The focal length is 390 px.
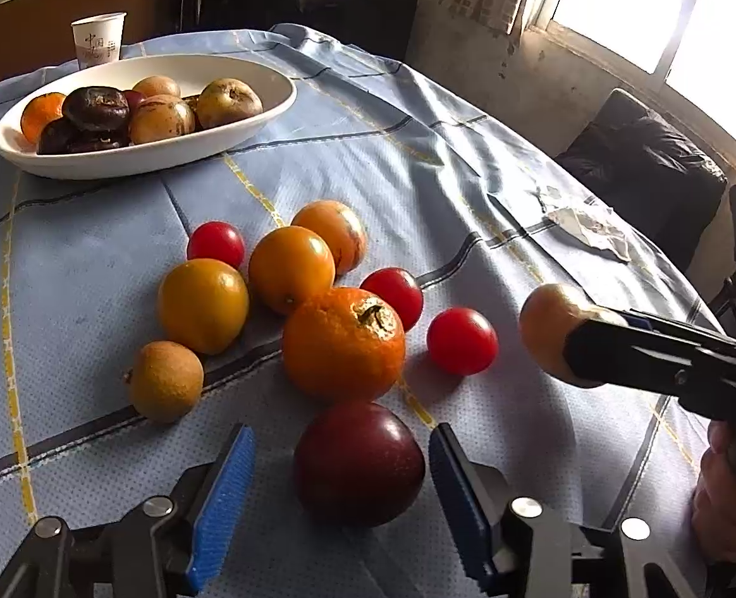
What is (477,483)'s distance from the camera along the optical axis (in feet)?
0.277

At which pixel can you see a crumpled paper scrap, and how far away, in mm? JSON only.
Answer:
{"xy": [587, 224], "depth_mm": 331}

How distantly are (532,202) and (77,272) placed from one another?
0.351 m

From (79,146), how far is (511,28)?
1459 millimetres

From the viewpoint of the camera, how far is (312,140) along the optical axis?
299 mm

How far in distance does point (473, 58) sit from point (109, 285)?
165.7 cm

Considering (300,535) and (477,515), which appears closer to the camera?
(477,515)

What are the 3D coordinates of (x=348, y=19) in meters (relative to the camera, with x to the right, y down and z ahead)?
(-0.054, -1.081, 1.212)

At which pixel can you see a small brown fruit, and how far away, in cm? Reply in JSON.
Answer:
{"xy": [165, 382], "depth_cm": 11.3}

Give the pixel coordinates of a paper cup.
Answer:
(97, 40)

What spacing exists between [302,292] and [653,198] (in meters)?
1.235

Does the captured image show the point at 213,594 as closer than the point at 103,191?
Yes

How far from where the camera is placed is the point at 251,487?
0.115 meters

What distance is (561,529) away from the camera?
64 millimetres

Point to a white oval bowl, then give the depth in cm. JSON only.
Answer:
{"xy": [220, 141], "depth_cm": 21.5}

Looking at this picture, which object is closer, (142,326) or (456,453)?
(456,453)

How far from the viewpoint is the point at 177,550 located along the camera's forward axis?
0.188ft

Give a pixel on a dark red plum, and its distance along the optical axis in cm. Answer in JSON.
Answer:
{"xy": [358, 464], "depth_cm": 10.0}

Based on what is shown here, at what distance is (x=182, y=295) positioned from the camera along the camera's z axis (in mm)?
128

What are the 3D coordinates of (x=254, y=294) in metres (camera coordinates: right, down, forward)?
(-0.052, -0.002, 0.172)

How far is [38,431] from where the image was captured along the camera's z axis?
0.102 metres

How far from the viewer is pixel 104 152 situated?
6.56 inches
